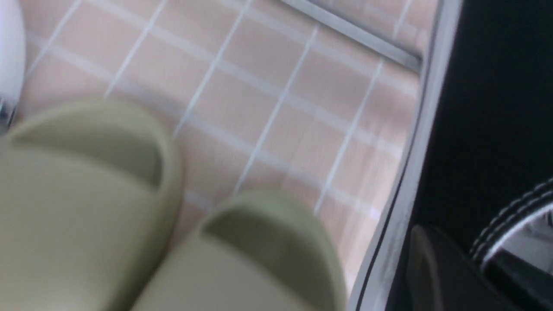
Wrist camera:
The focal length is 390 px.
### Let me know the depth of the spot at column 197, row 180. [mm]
248 millimetres or so.

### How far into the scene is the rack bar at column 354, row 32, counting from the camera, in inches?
I'd say 11.1 inches.

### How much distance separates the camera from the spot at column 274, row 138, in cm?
The camera is 25.9 centimetres from the spot at column 274, row 138.

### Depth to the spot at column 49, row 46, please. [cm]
Somewhere near 26.7 centimetres.

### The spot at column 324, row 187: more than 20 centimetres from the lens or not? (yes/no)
Yes

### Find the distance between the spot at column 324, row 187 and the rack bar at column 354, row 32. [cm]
Somewhere around 11.6 centimetres.

